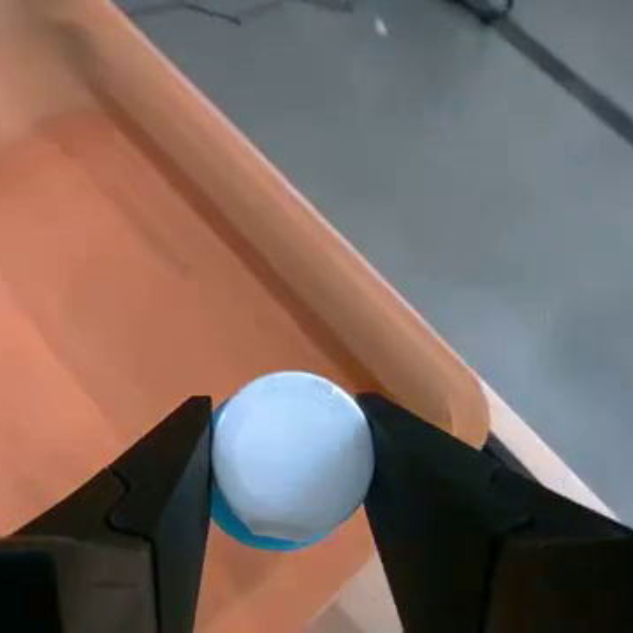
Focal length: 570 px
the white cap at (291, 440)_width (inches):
1
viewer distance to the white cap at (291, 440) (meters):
0.09
